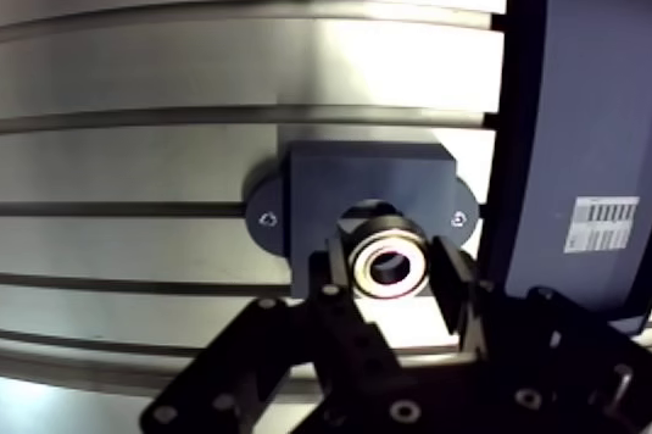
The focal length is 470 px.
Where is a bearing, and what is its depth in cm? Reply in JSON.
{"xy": [388, 267], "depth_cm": 17.9}
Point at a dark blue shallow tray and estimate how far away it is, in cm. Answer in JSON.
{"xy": [603, 122], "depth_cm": 21.2}
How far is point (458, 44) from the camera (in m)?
0.202
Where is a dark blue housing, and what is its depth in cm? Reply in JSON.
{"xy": [343, 177], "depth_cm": 20.3}
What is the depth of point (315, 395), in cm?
28.7
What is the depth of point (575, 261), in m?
0.249
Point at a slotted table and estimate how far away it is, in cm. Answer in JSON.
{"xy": [98, 146], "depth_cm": 21.9}
